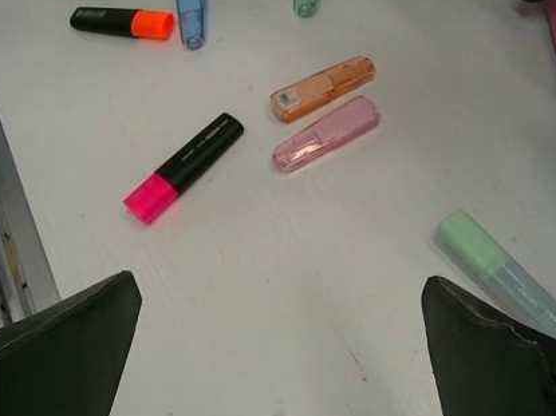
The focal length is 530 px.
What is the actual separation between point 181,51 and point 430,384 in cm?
34.4

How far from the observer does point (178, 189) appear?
0.388m

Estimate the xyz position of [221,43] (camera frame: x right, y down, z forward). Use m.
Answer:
(-0.049, -0.143, 0.466)

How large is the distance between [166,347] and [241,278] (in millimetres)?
66

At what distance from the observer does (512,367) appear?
3.40 inches

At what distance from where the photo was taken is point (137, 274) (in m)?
0.373

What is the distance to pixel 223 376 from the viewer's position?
1.067ft

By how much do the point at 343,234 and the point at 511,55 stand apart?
195 millimetres

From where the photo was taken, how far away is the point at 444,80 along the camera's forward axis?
1.306 ft

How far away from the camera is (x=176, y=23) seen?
491mm

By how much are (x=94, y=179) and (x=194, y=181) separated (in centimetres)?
8.5

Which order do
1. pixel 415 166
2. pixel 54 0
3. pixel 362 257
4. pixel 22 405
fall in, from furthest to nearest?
pixel 54 0 > pixel 415 166 > pixel 362 257 > pixel 22 405

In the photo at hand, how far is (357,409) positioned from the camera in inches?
11.76

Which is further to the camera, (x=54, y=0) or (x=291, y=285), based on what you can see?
(x=54, y=0)

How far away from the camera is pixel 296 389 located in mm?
312

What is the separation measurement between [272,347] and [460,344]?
224mm

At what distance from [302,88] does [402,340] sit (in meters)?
0.204

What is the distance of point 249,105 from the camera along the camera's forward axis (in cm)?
42.6

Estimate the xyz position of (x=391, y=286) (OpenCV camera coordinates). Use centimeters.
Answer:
(7.3, 5.0, 33.0)

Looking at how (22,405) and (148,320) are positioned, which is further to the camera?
(148,320)

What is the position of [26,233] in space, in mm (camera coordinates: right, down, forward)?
(-198, 20, 420)

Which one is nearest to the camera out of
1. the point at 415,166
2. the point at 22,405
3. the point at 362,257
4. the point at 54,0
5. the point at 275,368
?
the point at 22,405

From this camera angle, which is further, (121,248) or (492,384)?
(121,248)
